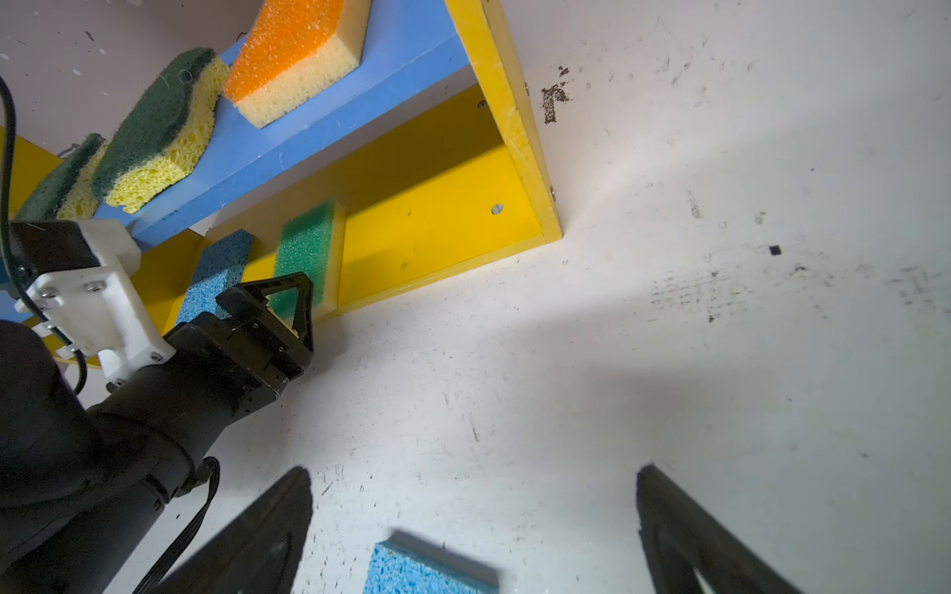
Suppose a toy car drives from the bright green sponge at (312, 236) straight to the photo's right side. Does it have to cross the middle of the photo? yes
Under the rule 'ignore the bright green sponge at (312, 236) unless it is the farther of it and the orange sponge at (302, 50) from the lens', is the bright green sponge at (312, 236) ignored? no
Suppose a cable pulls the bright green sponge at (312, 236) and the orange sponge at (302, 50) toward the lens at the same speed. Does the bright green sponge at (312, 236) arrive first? no
